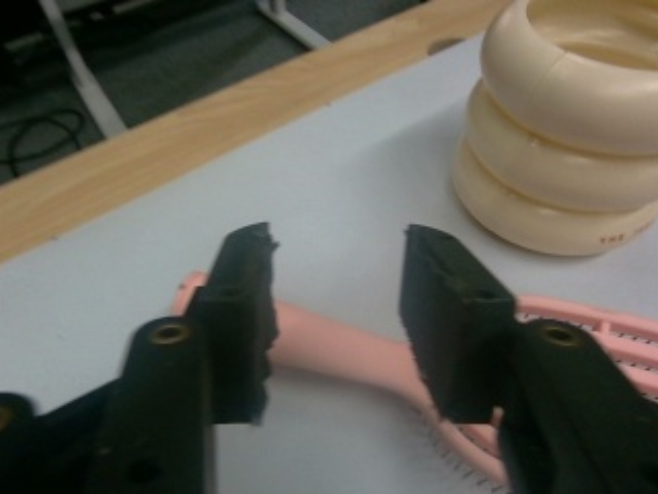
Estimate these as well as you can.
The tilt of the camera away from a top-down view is 38°.
